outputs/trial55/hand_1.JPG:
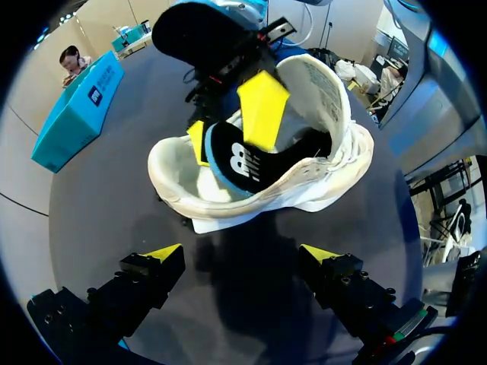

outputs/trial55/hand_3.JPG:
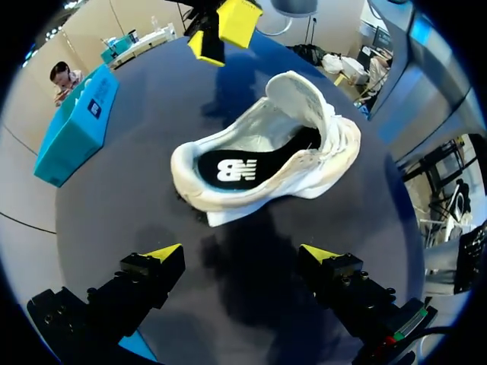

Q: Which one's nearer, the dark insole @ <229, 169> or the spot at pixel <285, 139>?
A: The dark insole @ <229, 169>.
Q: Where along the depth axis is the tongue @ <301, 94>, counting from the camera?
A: ~11.2 centimetres.
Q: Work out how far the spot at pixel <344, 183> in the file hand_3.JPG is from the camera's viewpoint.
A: ~23.4 centimetres.
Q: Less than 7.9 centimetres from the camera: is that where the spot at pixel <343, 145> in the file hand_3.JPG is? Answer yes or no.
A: No.
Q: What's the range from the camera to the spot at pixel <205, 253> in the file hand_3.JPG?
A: ~21.4 centimetres.
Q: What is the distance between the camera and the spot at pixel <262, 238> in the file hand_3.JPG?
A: ~21.7 centimetres.
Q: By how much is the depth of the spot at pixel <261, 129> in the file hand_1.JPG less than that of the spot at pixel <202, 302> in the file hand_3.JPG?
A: 9.8 centimetres.
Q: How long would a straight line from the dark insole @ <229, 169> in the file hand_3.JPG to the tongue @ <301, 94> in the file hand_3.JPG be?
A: ~10.4 centimetres.
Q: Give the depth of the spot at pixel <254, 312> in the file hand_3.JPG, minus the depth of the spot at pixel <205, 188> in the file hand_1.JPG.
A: 4.0 centimetres.
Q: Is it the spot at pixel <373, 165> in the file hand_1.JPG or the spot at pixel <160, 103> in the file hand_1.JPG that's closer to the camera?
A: The spot at pixel <373, 165> in the file hand_1.JPG.
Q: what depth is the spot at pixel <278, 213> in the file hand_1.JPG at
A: ~20.3 centimetres.
